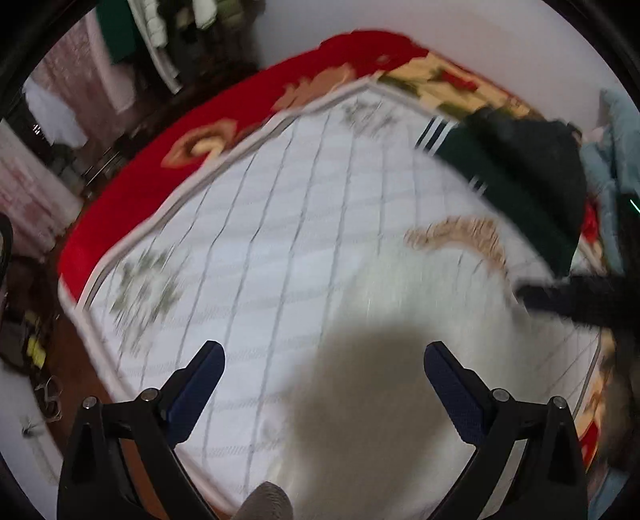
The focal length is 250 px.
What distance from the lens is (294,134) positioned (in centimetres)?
40.8

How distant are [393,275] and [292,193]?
0.627ft

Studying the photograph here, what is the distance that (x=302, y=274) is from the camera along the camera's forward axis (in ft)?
0.982

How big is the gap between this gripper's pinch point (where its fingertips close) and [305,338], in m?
0.133

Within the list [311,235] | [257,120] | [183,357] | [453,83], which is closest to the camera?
[183,357]

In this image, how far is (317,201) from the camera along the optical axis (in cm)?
34.7

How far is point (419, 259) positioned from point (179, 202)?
380 mm

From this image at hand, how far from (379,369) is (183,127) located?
1.964 ft

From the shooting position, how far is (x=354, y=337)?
0.831ft

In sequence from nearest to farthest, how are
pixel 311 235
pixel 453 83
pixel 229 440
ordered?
pixel 229 440
pixel 311 235
pixel 453 83

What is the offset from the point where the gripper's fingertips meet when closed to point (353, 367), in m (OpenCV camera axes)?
(0.032, 0.069, 0.109)

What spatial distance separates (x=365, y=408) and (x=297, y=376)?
0.079 m

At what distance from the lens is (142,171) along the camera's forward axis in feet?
1.241

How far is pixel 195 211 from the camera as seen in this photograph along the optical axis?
0.343m

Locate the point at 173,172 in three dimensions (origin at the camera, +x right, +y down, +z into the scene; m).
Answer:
(-0.281, -0.179, 0.373)

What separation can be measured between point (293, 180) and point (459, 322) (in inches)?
12.28

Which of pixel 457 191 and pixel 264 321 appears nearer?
pixel 264 321

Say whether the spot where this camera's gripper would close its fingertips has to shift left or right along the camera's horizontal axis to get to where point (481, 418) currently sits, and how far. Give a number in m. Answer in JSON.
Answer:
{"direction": "right", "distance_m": 0.052}

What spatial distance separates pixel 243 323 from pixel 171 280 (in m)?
0.129

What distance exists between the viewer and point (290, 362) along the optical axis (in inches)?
9.61

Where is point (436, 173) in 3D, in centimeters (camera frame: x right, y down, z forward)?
(19.5, -16.3, 36.5)

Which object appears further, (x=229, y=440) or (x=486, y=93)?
(x=486, y=93)

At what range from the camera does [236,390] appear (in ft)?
0.757

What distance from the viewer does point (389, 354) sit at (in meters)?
0.244

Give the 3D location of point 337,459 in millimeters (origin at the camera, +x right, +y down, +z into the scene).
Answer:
(15, 199, 196)

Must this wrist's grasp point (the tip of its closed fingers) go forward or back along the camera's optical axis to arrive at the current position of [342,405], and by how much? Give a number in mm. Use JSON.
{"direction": "forward", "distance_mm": 91}

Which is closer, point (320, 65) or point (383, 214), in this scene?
point (383, 214)
